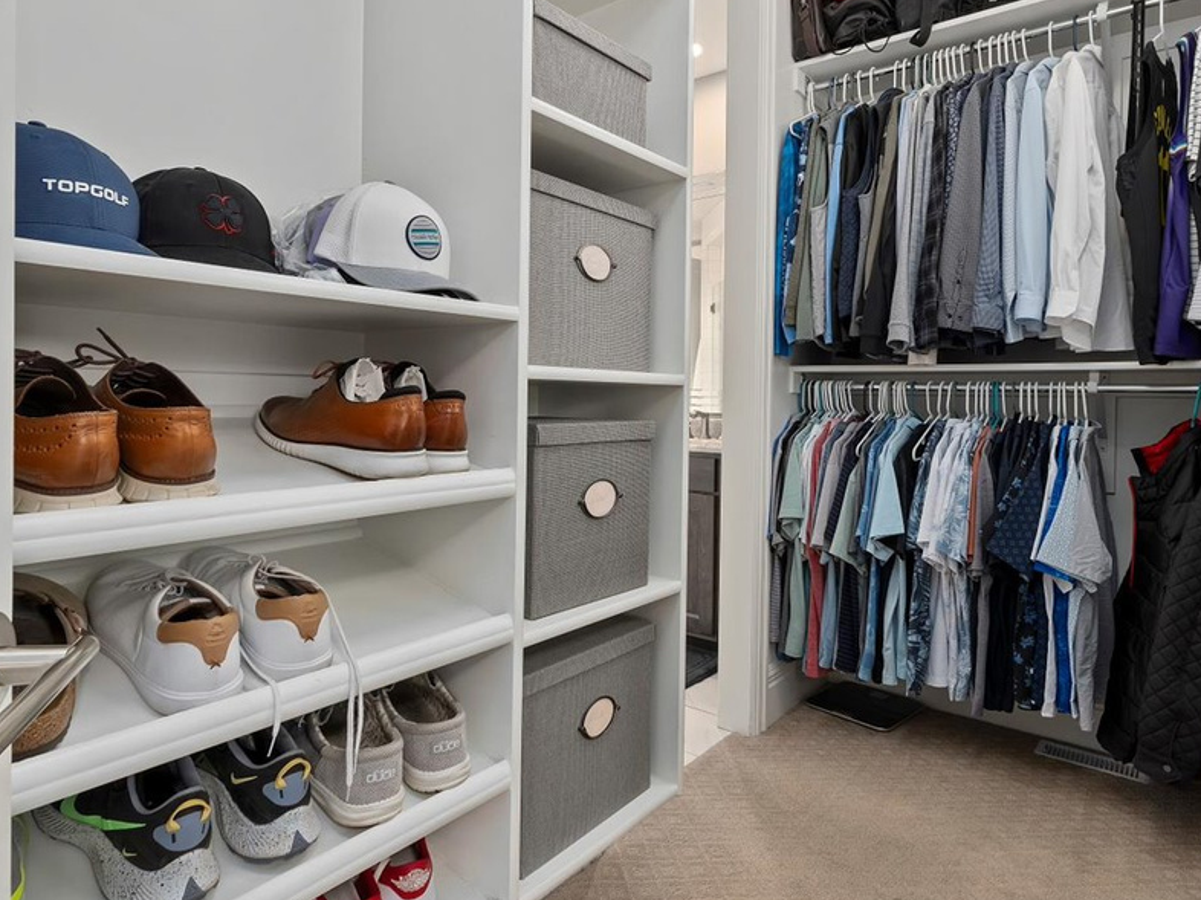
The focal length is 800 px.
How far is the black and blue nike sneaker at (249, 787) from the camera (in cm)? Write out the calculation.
Edge pixels: (242, 736), (286, 860)
Real size across the line of sight ≈ 15.2 cm
Size in pixels = √((286 − 242)² + (860 − 736)²) = 132 px
Depth = focal length × real size / size in pixels = 800 × 15.2 / 132 = 92.1 cm
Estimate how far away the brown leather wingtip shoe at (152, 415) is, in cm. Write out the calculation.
Edge pixels: (103, 328), (168, 500)
Real size across the line of sight ≈ 18.6 cm
Size in pixels = √((168 − 103)² + (500 − 328)²) = 184 px
Depth = focal length × real size / size in pixels = 800 × 18.6 / 184 = 80.9 cm
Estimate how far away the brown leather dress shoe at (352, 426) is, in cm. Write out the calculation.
Edge pixels: (255, 418), (425, 418)
Real size across the line of sight ≈ 22.1 cm
Size in pixels = 425 − 255 = 170 px
Depth = focal length × real size / size in pixels = 800 × 22.1 / 170 = 104.0 cm
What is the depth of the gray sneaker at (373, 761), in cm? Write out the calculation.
Edge pixels: (364, 695), (364, 828)
Real size across the line of sight ≈ 17.0 cm
Size in pixels = 828 − 695 = 133 px
Depth = focal length × real size / size in pixels = 800 × 17.0 / 133 = 102.3 cm
